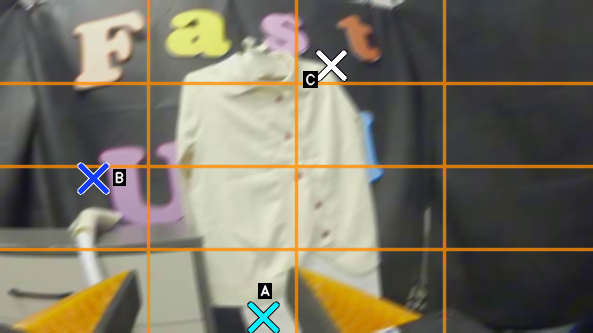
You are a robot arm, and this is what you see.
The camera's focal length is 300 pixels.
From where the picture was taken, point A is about 21.2 inches away.
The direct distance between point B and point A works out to 27.5 inches.
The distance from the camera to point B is 31.0 inches.
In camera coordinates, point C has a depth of 45.9 inches.
